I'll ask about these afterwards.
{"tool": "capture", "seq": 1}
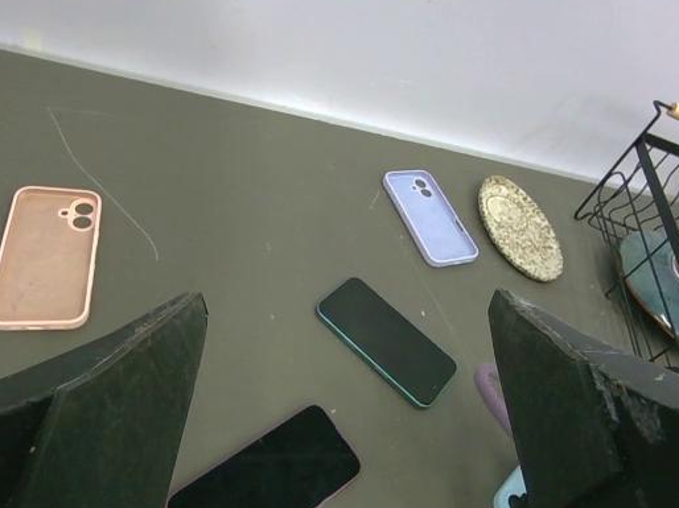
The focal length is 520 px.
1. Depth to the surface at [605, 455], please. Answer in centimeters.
The estimated depth of the surface at [605, 455] from the camera is 8.2 cm.
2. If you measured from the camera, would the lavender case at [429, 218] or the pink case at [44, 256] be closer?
Of the pink case at [44, 256] and the lavender case at [429, 218], the one nearer the lens is the pink case.
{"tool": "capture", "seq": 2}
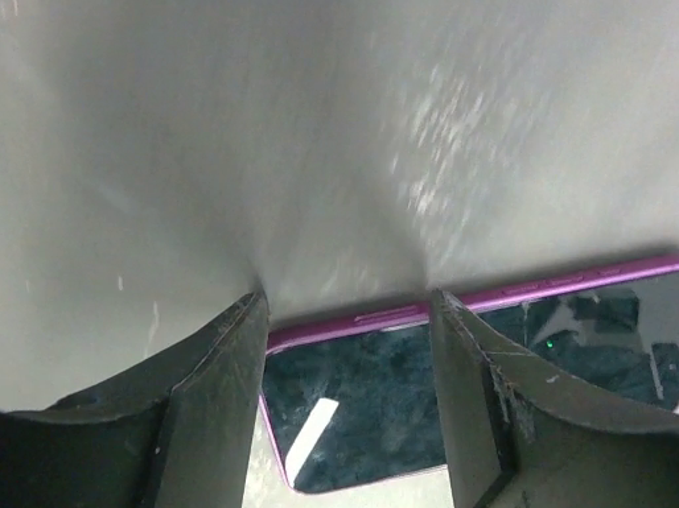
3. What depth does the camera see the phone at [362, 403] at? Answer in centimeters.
In this image, the depth of the phone at [362, 403] is roughly 17.0 cm.
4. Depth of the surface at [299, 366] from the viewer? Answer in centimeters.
Seen from the camera, the surface at [299, 366] lies at a depth of 15.9 cm.
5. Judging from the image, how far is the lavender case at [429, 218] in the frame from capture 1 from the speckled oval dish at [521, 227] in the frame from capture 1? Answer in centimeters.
Between the lavender case at [429, 218] in the frame from capture 1 and the speckled oval dish at [521, 227] in the frame from capture 1, the distance is 14.3 cm.
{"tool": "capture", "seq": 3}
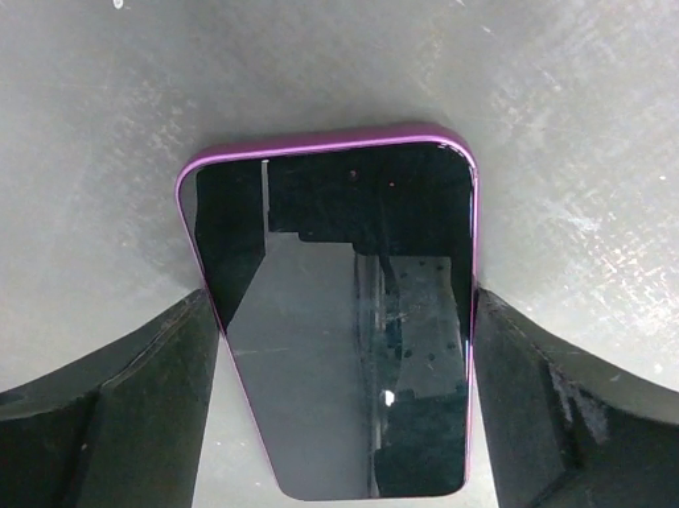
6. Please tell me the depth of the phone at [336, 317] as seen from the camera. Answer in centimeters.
Looking through the camera, the phone at [336, 317] is about 14.4 cm away.
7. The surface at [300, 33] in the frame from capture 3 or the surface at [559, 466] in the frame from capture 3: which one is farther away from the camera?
Ranking the surface at [300, 33] in the frame from capture 3 and the surface at [559, 466] in the frame from capture 3 by depth, the farther comes out as the surface at [300, 33] in the frame from capture 3.
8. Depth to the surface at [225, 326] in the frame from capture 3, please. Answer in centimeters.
Along the camera's viewing axis, the surface at [225, 326] in the frame from capture 3 is 14.7 cm out.
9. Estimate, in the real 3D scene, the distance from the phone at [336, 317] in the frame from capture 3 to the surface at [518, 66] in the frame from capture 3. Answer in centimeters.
Measured in 3D, the distance from the phone at [336, 317] in the frame from capture 3 to the surface at [518, 66] in the frame from capture 3 is 7.8 cm.
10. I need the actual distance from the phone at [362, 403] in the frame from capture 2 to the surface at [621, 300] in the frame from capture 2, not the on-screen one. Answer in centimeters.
The distance separating the phone at [362, 403] in the frame from capture 2 and the surface at [621, 300] in the frame from capture 2 is roughly 8.9 cm.
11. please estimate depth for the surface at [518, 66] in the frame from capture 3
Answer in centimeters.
Seen from the camera, the surface at [518, 66] in the frame from capture 3 lies at a depth of 11.2 cm.
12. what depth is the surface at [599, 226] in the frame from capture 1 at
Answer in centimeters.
The surface at [599, 226] in the frame from capture 1 lies at roughly 78.5 cm from the camera.
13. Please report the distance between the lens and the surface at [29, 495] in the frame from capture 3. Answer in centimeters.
The surface at [29, 495] in the frame from capture 3 has a depth from the camera of 6.2 cm.
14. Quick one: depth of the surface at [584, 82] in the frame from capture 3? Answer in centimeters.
The surface at [584, 82] in the frame from capture 3 is at a depth of 11.3 cm.
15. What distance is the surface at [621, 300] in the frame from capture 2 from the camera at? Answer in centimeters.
The surface at [621, 300] in the frame from capture 2 is at a depth of 16.2 cm.
